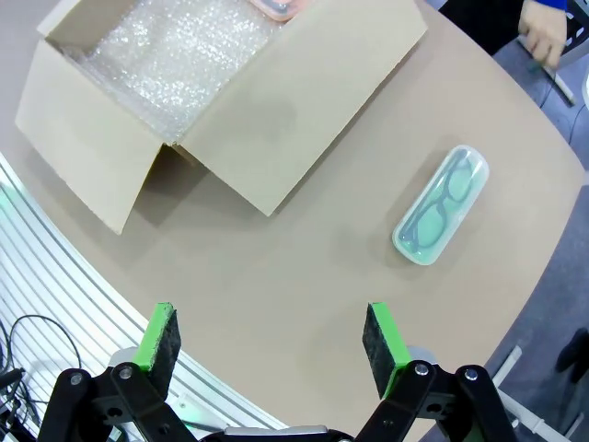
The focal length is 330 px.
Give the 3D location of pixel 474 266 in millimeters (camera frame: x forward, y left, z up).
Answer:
(391, -235, -51)

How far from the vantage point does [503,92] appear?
400 mm

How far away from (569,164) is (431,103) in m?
0.275

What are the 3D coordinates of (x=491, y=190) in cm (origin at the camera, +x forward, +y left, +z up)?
(39.5, -26.7, 5.0)

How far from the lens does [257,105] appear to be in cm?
30.4

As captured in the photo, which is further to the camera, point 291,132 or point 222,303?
point 222,303

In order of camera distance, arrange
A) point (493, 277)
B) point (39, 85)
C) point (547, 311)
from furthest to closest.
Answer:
point (547, 311)
point (493, 277)
point (39, 85)

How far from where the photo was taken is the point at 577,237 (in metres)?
1.330

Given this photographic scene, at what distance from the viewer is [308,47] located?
30.4 centimetres

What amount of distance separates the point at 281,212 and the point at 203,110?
0.487 feet

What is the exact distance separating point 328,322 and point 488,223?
0.249 m

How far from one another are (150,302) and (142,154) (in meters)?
0.187

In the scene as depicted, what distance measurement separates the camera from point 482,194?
0.395 metres

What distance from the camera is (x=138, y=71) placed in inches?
14.18

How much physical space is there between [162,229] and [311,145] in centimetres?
19.9

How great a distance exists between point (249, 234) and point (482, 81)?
39.3 centimetres

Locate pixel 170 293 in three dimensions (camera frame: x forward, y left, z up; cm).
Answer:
(37.4, 14.8, -7.9)

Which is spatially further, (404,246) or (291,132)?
(404,246)

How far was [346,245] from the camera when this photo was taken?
38.4 centimetres

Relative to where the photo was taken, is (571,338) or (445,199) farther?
(571,338)

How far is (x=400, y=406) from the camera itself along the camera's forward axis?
7.7cm

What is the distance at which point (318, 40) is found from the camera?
0.306m

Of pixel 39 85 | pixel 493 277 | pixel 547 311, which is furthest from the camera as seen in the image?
pixel 547 311
